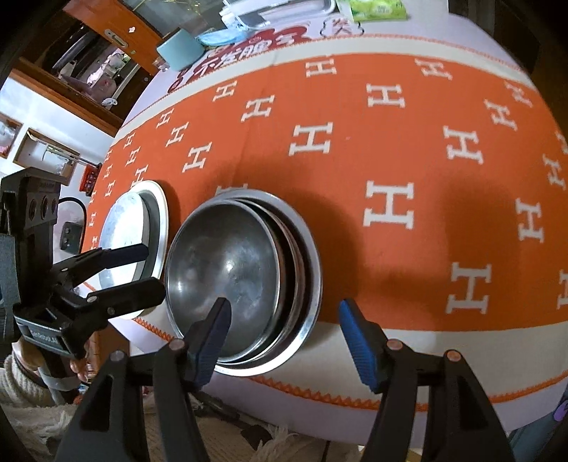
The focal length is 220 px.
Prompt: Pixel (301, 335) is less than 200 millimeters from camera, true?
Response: yes

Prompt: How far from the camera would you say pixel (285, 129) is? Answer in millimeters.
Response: 234

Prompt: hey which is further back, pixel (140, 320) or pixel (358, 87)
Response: pixel (140, 320)

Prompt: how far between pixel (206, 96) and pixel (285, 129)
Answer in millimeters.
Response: 229

